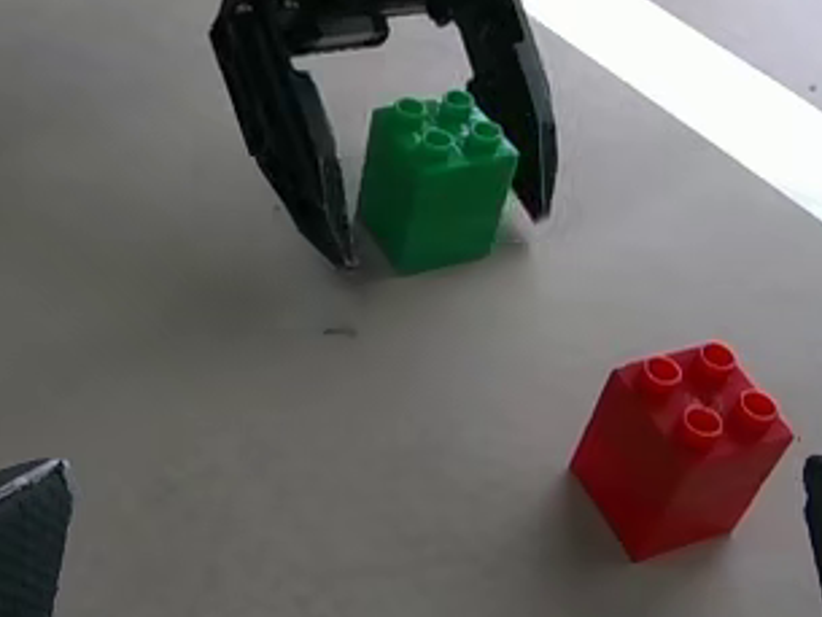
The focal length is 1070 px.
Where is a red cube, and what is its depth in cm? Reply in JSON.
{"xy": [680, 445], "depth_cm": 22.5}
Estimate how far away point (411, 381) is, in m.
0.27
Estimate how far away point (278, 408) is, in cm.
26.3
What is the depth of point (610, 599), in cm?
23.5
